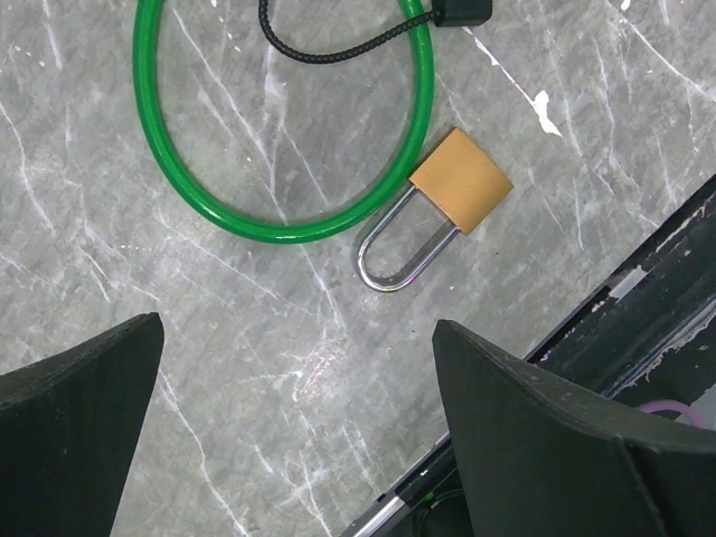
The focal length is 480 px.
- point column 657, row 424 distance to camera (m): 0.075
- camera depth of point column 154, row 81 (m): 0.290
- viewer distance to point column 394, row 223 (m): 0.334
